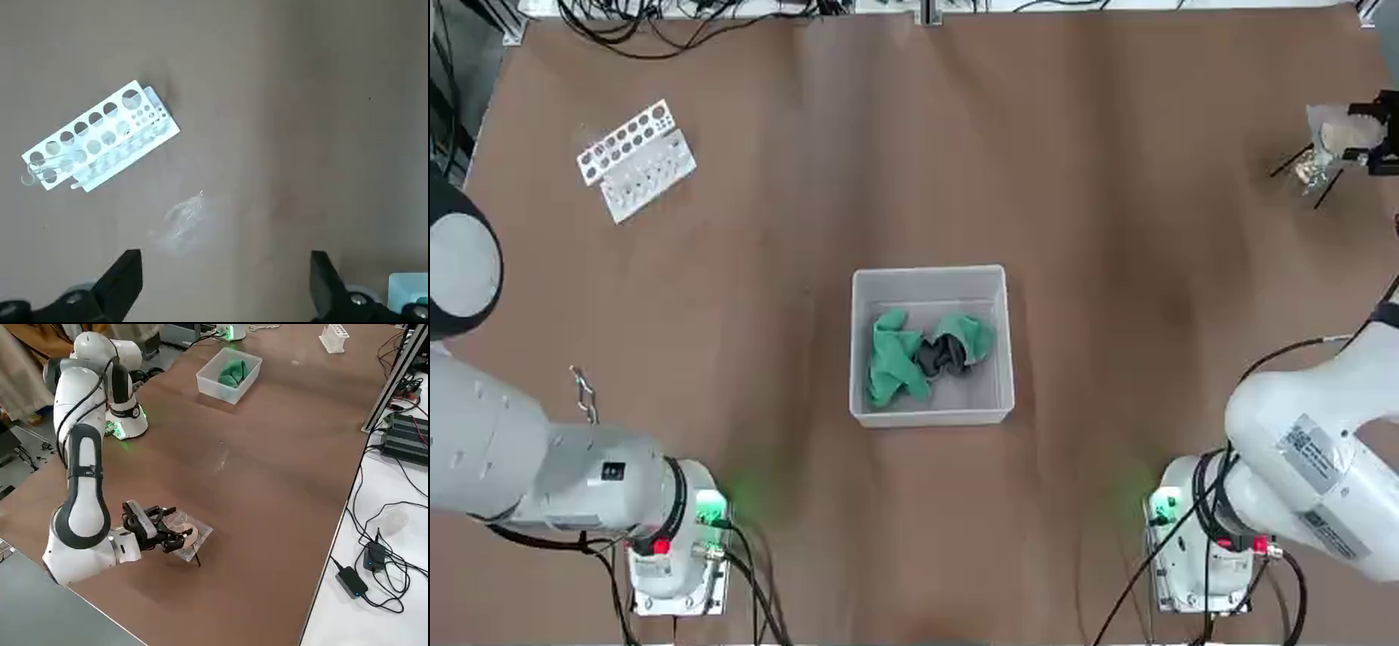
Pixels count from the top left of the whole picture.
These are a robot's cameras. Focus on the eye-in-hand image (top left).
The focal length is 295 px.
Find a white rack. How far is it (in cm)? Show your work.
Location: (99, 138)
Endpoints: (40, 183), (162, 102)
Span in the image = sqrt((162 - 40)^2 + (183 - 102)^2) = 146 px
Real span ≈ 24.1 cm
Depth = focal length * real span / span in the image = 295 * 24.1 / 146 = 48.7 cm
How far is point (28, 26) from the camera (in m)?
0.530
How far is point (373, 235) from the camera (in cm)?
60.4
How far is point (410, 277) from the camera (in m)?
0.602
